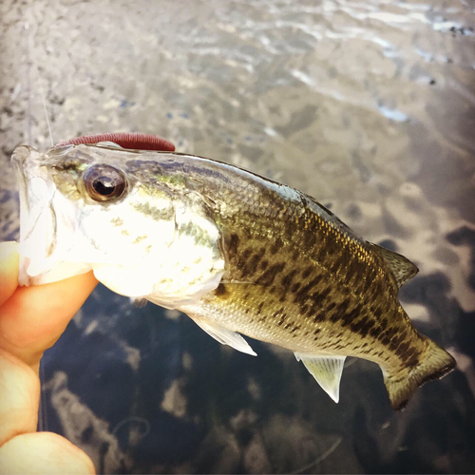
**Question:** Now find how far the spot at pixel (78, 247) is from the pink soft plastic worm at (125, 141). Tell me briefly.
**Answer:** About 0.040 meters apart.

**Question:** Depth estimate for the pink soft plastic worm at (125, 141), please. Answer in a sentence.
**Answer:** It's 0.145 meters away.

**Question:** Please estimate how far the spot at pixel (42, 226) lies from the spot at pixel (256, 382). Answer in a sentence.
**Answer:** It comes to 0.110 meters.

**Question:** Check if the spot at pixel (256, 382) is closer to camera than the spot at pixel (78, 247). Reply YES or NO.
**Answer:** NO

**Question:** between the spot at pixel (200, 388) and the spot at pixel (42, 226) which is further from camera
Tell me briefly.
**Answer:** Farther: the spot at pixel (200, 388)

